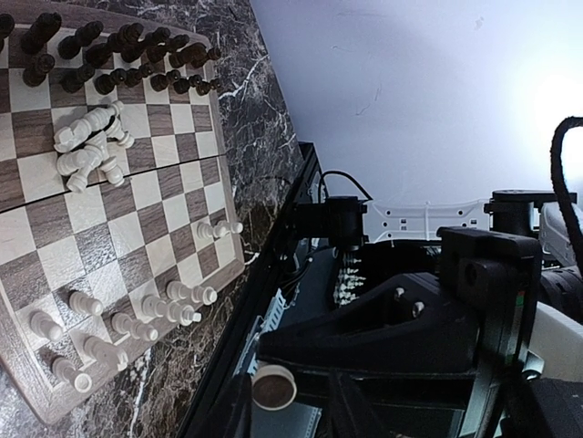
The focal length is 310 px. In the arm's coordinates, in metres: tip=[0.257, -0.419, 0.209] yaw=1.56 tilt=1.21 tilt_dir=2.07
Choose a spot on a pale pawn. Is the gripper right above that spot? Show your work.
Pale pawn: at (64, 369)
Going straight down, the gripper lands at: (279, 384)
Gap right in the picture ≈ -0.003 m
Gap up in the picture ≈ -0.036 m (as if seen from straight overhead; perspective puts the point's pixel above the landing spot)
Picture right, in the arm's axes = (cos(yaw), sin(yaw)) = (cos(1.56), sin(1.56)) = (0.011, 1.000)
Picture up, in the arm's axes = (-sin(yaw), cos(yaw)) = (-1.000, 0.011)
Move = gap right × picture right + gap up × picture up = -0.003 × (0.011, 1.000) + (-0.036) × (-1.000, 0.011) = (0.036, -0.003) m
New position = tip + move = (0.257, -0.419) + (0.036, -0.003) = (0.293, -0.422) m
Length of the move = √(0.036² + (-0.003)²) = 0.036 m
Lined up (within 0.02 m)? 0.036 ≥ 0.02, so no
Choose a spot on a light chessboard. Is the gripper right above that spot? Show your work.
Light chessboard: at (107, 242)
Going straight down, the gripper lands at: (279, 384)
Gap right in the picture ≈ 0.048 m (as if seen from straight overhead; perspective puts the point's pixel left of the landing spot)
Gap up in the picture ≈ 0.048 m
Picture right, in the arm's axes = (cos(yaw), sin(yaw)) = (cos(1.56), sin(1.56)) = (0.011, 1.000)
Picture up, in the arm's axes = (-sin(yaw), cos(yaw)) = (-1.000, 0.011)
Move = gap right × picture right + gap up × picture up = 0.048 × (0.011, 1.000) + 0.048 × (-1.000, 0.011) = (-0.047, 0.049) m
New position = tip + move = (0.257, -0.419) + (-0.047, 0.049) = (0.210, -0.370) m
Length of the move = √((-0.047)² + 0.049²) = 0.068 m
Lined up (within 0.02 m)? 0.068 ≥ 0.02, so no
